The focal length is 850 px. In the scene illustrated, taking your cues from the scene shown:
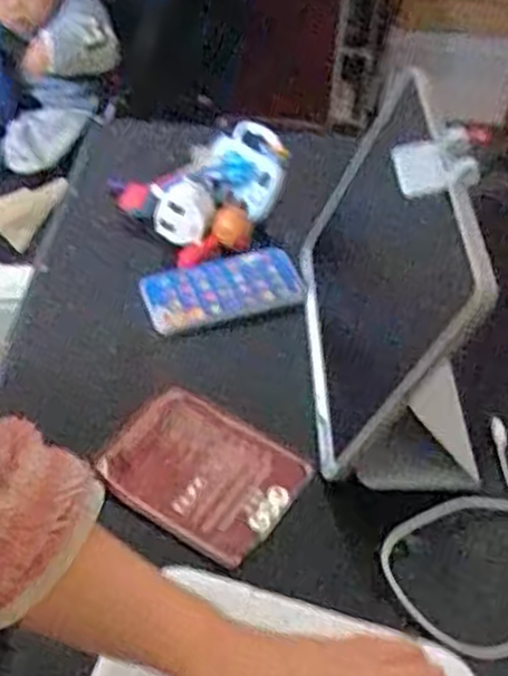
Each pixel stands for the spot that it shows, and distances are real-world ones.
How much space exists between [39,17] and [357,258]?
0.880m

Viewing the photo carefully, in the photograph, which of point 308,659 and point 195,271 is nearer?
point 308,659

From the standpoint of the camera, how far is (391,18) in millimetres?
1848

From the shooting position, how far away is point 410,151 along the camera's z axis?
644 mm

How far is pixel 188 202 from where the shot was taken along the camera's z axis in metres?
0.842

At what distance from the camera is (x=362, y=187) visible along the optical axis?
0.692m

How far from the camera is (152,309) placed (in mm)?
805

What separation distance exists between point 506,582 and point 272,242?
40.6cm

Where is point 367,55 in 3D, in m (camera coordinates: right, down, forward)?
(0.245, -0.611, 1.888)

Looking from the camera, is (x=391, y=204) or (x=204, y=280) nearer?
(x=391, y=204)

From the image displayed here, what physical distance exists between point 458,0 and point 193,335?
1.283m

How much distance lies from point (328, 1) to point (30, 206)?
85.7cm

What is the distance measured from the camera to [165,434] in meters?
0.714

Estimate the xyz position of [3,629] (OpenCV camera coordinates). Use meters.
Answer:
(-0.124, 0.145, 0.411)

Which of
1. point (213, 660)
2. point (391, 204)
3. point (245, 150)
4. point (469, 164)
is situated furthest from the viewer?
point (245, 150)

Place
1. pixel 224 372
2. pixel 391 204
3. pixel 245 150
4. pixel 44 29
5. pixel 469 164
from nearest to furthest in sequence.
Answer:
1. pixel 469 164
2. pixel 391 204
3. pixel 224 372
4. pixel 245 150
5. pixel 44 29

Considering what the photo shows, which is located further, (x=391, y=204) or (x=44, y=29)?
(x=44, y=29)

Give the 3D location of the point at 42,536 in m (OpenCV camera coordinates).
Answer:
(-0.104, 0.098, 0.411)

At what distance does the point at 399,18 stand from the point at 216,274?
122.1cm

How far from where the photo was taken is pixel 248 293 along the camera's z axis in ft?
2.679

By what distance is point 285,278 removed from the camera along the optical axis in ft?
2.701

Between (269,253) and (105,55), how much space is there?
685 millimetres

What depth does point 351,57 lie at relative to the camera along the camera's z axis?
6.290 feet
